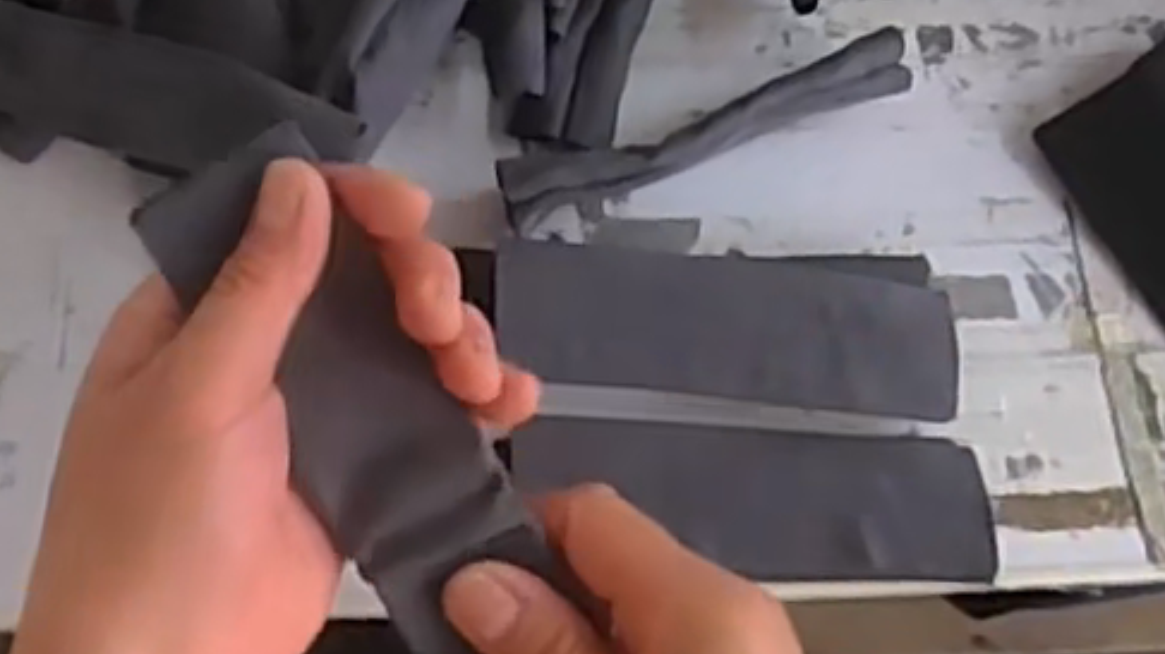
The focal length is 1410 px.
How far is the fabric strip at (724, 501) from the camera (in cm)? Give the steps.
Opposite edges: (518, 488), (993, 516)
True span: about 15.0 cm
Span in pixels = sqrt((993 - 518)^2 + (516 - 488)^2) = 476 px
Distance = focal length * true span / span in pixels = 1410 * 15.0 / 476 = 44.4 cm
